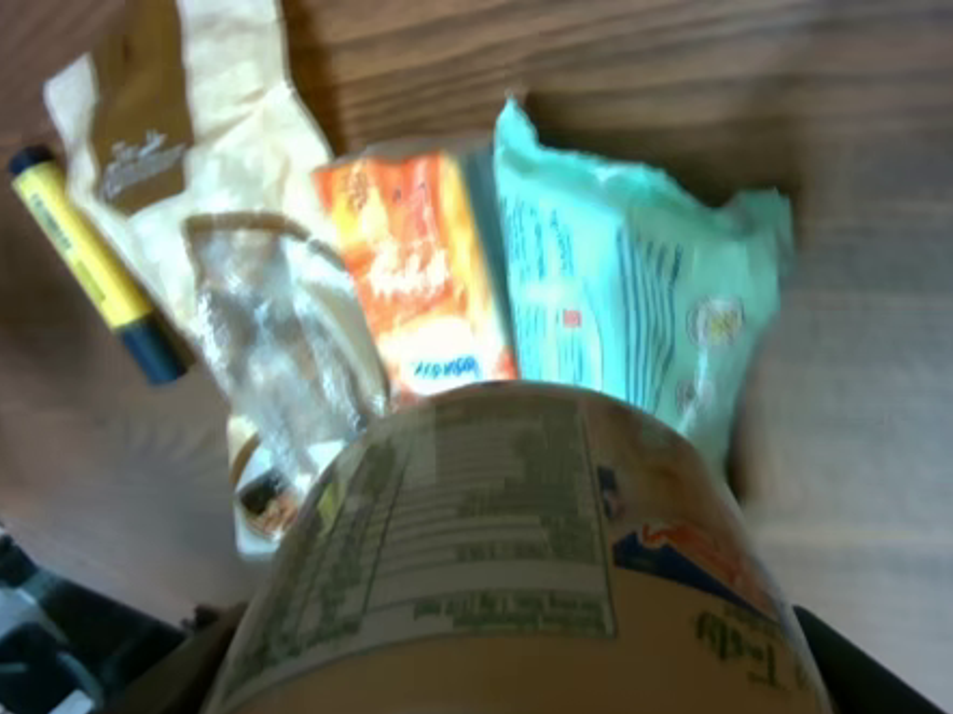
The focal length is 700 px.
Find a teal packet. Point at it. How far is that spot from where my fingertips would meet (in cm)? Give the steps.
Where the fingertips would meet: at (531, 641), depth ≈ 9.5 cm
Teal packet: at (641, 270), depth ≈ 15.6 cm
Ahead = object depth - fingertip depth = 15.6 - 9.5 = 6.1 cm
Right of the fingertips ≈ 2.4 cm
Down from the fingertips ≈ -6.0 cm
Total distance = sqrt(ahead^2 + right^2 + down^2) = sqrt(6.1^2 + 2.4^2 + (-6.0)^2) = 8.9 cm
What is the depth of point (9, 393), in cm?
52.7
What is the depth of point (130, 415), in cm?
43.0
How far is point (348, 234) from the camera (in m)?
0.202
